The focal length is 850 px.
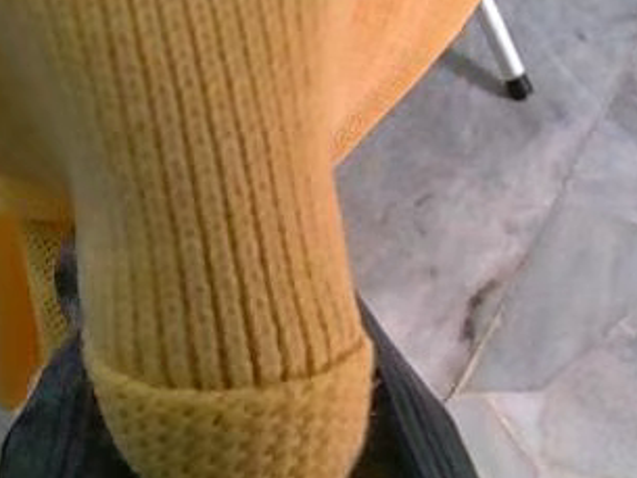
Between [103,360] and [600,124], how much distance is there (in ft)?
3.578

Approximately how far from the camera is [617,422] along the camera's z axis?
96.3cm

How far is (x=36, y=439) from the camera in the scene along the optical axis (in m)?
0.065

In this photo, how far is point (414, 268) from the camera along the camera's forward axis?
3.151 ft

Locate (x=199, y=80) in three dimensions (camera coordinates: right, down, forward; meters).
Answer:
(-0.008, -0.011, 0.056)

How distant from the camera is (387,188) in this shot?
98.3 centimetres

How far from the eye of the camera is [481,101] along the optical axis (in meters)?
1.051

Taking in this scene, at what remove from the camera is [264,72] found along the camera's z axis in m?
0.058

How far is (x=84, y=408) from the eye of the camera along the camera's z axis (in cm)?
6.6

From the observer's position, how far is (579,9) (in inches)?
44.52

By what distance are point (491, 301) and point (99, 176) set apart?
3.076 feet

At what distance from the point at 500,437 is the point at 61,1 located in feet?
3.016

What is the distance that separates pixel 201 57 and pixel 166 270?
0.048ft

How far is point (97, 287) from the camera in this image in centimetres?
6.1

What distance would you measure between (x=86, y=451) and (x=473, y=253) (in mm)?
940

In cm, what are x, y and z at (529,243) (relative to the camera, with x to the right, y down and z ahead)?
(23.5, 0.4, 100.6)

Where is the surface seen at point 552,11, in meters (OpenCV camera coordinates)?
(0.292, -0.289, 1.120)
